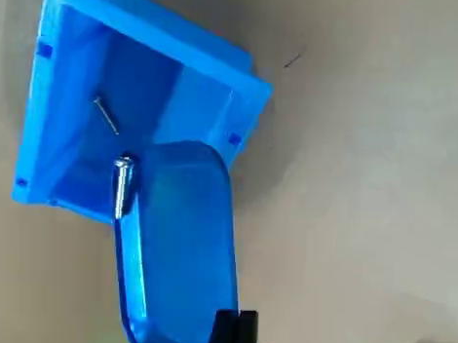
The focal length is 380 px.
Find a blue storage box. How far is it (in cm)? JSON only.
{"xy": [171, 82], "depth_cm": 26.7}
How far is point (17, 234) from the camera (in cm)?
36.2
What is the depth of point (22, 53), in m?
0.261
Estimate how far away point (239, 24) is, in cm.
24.4
